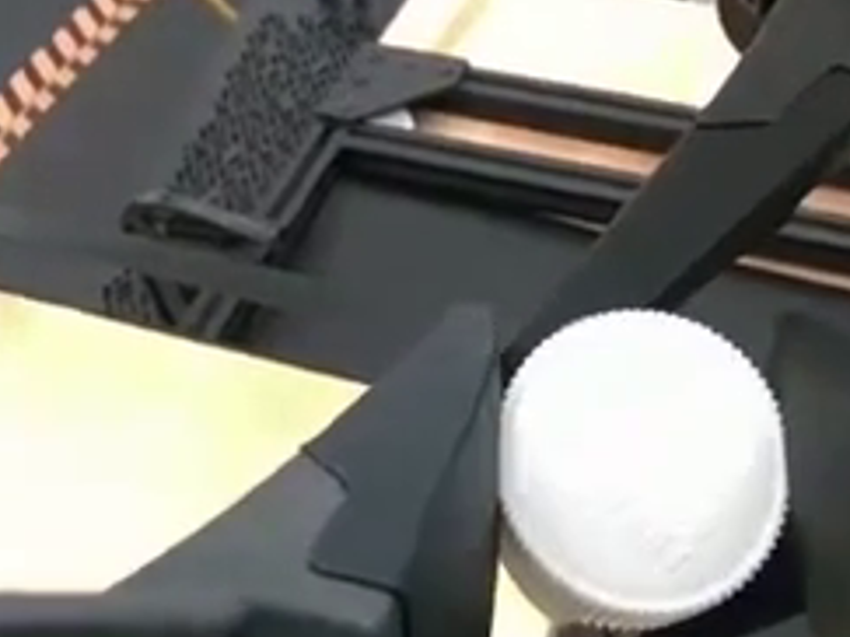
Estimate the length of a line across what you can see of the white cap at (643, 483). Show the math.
True span ≈ 2.6 cm
Endpoints: (643, 313), (643, 628)
Apparent span = 628 − 313 = 315 px
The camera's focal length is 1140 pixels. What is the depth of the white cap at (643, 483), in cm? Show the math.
Distance = focal length × true span / apparent span = 1140 × 2.6 / 315 = 9.4 cm
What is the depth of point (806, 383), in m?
0.093
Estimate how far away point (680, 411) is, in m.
0.097
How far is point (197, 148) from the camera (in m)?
1.010
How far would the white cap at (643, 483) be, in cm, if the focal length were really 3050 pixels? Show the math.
Distance = focal length × true span / apparent span = 3050 × 2.6 / 315 = 25.2 cm
